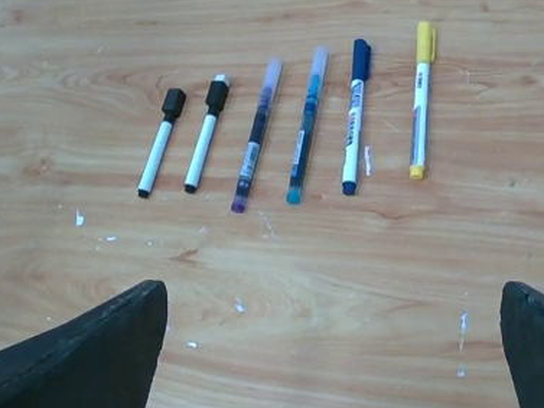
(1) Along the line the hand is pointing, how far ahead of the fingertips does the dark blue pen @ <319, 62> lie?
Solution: The approach-axis offset between the TCP and the dark blue pen @ <319, 62> is 322 mm.
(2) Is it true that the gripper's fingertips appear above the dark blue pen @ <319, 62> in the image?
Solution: No.
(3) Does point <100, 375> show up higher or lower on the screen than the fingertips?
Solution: Point <100, 375> is lower in the shot.
